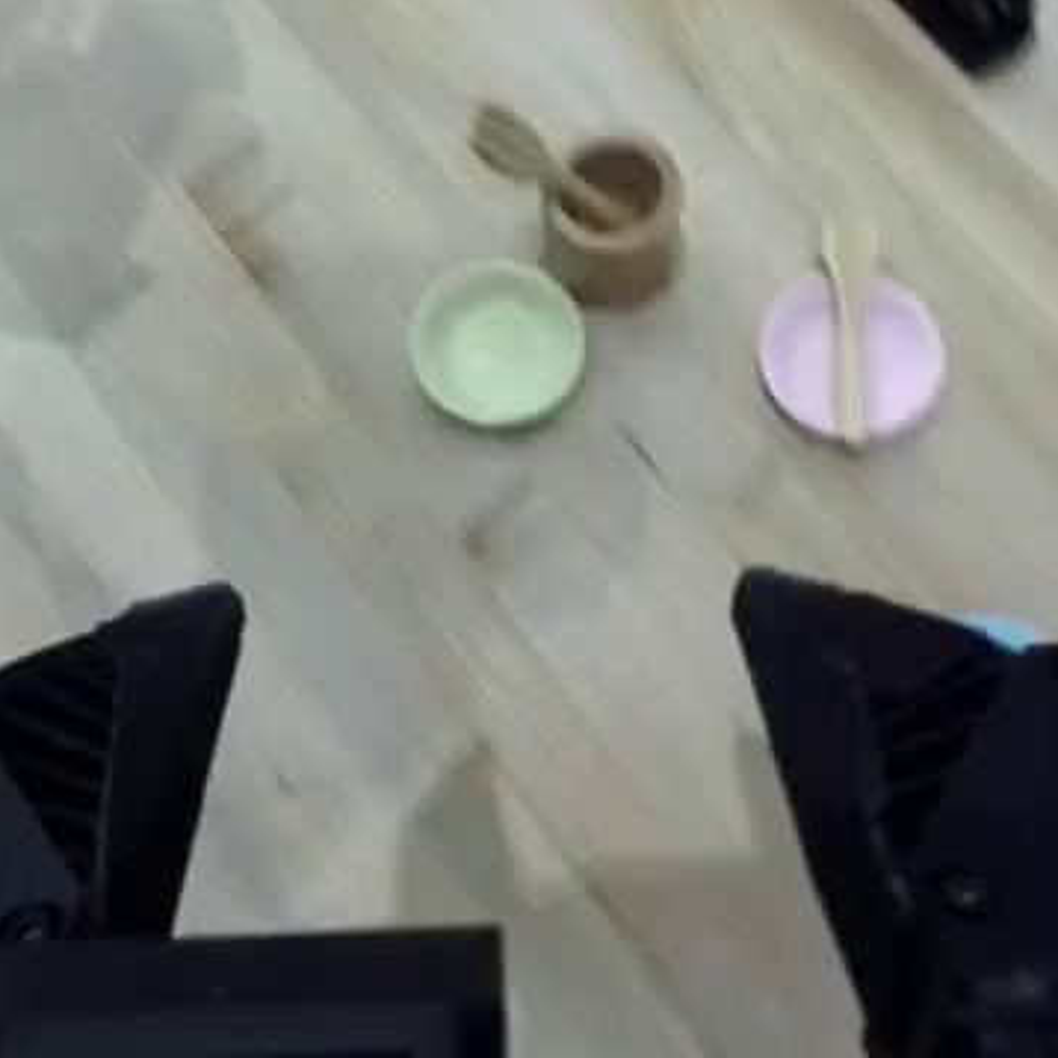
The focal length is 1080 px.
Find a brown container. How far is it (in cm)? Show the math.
Location: (616, 264)
Opposite edges: (609, 306), (617, 138)
Apparent size = √((617 − 609)² + (306 − 138)²) = 168 px
True size ≈ 7.2 cm
Distance = focal length × true size ÷ apparent size = 1080 × 7.2 ÷ 168 = 46.3 cm
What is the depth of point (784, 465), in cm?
47.7
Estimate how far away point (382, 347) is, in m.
0.503
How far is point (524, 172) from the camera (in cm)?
45.1
